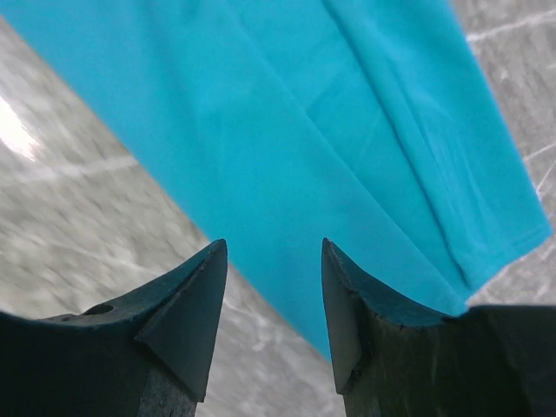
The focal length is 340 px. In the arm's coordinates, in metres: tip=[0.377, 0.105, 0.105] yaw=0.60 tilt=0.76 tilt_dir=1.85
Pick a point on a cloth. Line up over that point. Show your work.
Cloth: at (296, 122)
Spot straight below the gripper: (240, 212)
Offset right in the picture ≈ 0.041 m
Offset up in the picture ≈ 0.062 m
Picture right, in the arm's axes = (cos(yaw), sin(yaw)) = (cos(0.60), sin(0.60)) = (0.825, 0.565)
Picture up, in the arm's axes = (-sin(yaw), cos(yaw)) = (-0.565, 0.825)
Move = offset right × picture right + offset up × picture up = 0.041 × (0.825, 0.565) + 0.062 × (-0.565, 0.825) = (-0.001, 0.074) m
Target = tip + move = (0.377, 0.105) + (-0.001, 0.074) = (0.376, 0.179) m
Distance to move = √((-0.001)² + 0.074²) = 0.074 m
Lined up before the move (within 0.02 m)? 0.074 ≥ 0.02, so no
